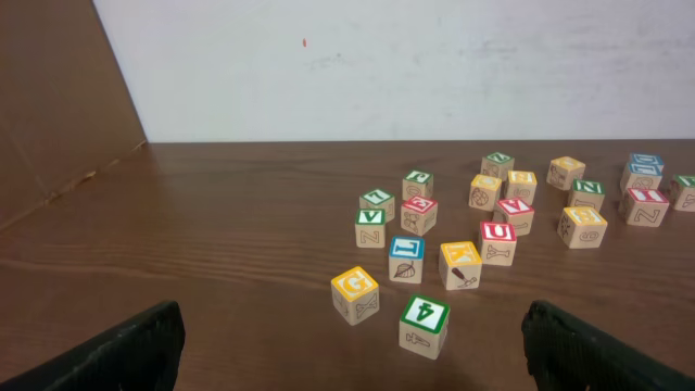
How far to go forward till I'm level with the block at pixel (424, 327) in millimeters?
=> 113 mm
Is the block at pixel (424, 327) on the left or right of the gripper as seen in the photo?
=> Right
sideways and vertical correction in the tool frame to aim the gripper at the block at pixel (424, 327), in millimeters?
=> Right: 53 mm, down: 122 mm
